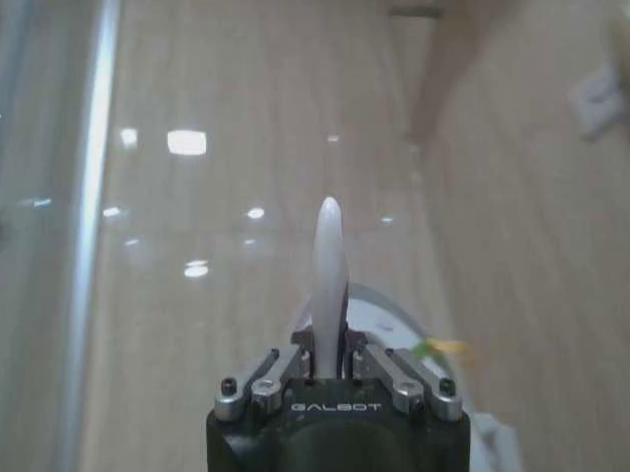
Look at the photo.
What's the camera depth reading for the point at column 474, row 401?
The camera is 105.2 cm from the point at column 474, row 401.

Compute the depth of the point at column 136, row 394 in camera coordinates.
Its depth is about 82.1 cm.

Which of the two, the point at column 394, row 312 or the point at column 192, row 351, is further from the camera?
The point at column 192, row 351 is more distant.

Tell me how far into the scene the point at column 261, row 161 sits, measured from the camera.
Approximately 113.3 cm.

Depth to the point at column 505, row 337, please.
It's 94.0 cm away.

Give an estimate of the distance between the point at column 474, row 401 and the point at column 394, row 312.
I get 51.8 cm.

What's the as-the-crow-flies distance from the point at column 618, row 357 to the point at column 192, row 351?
I get 99.6 cm.

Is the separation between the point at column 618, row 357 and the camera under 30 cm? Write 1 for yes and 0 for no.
0

